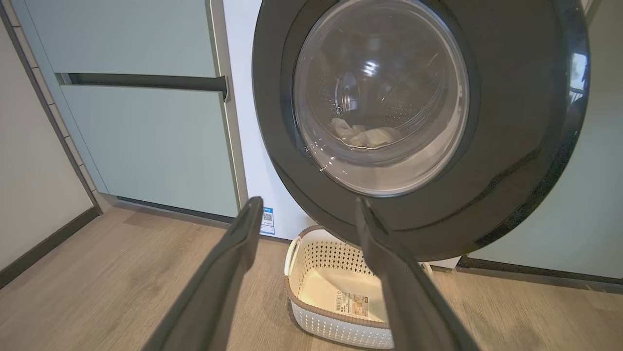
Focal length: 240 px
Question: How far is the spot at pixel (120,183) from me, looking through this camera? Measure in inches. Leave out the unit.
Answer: 31.9

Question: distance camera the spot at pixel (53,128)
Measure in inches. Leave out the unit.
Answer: 29.0

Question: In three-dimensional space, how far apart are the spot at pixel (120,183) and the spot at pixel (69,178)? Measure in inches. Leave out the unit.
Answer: 7.9

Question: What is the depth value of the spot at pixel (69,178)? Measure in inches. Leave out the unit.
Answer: 31.9

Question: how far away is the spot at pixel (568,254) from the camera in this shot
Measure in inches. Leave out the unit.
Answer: 21.2

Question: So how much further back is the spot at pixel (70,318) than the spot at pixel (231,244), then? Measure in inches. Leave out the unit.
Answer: 19.7

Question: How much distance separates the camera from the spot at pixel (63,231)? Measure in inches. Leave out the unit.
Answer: 31.7

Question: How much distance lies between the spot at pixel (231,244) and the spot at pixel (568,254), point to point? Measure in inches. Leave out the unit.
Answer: 32.1

